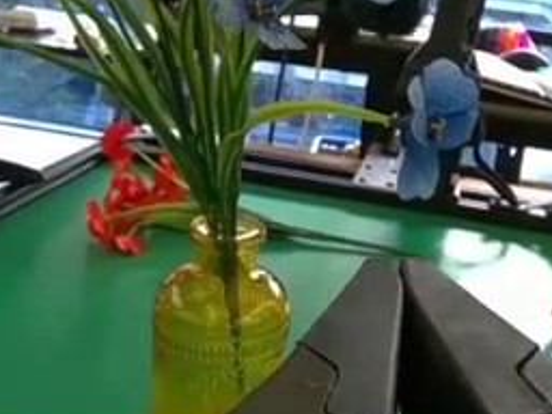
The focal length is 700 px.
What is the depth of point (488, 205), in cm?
79.4
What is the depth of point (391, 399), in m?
0.07
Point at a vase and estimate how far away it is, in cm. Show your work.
Location: (221, 330)
Edges: (153, 321), (287, 324)
Apparent span = √((287 − 153)² + (324 − 321)²) = 134 px
Physical span ≈ 6.1 cm
Distance = focal length × physical span ÷ apparent span = 700 × 6.1 ÷ 134 = 31.9 cm
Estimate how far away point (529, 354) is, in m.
0.07
